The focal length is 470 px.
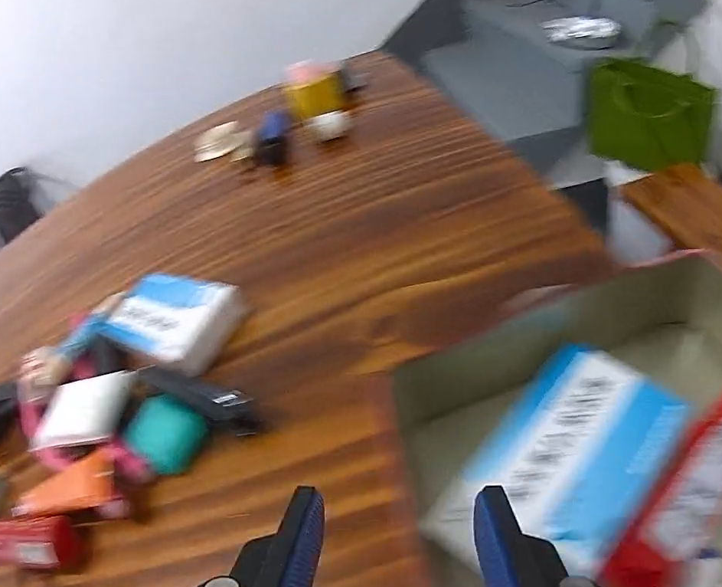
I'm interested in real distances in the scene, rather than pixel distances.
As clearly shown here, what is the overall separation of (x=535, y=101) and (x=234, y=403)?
51.27 inches

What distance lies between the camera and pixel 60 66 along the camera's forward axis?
1.498 m

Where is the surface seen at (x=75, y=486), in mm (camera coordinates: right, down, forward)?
(-181, 109, 237)

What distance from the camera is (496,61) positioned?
1522mm

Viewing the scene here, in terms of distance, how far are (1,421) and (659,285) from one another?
20.76 inches

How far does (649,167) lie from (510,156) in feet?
2.661

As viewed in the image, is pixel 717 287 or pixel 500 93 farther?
pixel 500 93

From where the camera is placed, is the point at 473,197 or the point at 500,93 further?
the point at 500,93

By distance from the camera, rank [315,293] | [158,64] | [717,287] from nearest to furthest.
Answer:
[717,287] → [315,293] → [158,64]

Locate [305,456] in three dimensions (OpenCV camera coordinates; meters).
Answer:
(-0.030, 0.085, 0.238)

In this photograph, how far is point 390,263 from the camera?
32.5 centimetres

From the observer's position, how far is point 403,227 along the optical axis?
0.350m

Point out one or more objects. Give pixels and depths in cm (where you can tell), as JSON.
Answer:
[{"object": "green bag", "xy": [648, 113]}, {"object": "blue-and-white box", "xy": [576, 438], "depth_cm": 17.3}, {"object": "red packet", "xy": [690, 492], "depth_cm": 13.7}]

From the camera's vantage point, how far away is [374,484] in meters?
0.215

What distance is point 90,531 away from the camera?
0.243 m

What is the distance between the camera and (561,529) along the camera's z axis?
149 mm

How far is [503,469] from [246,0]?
1.886 metres

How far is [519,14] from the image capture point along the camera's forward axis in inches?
53.48
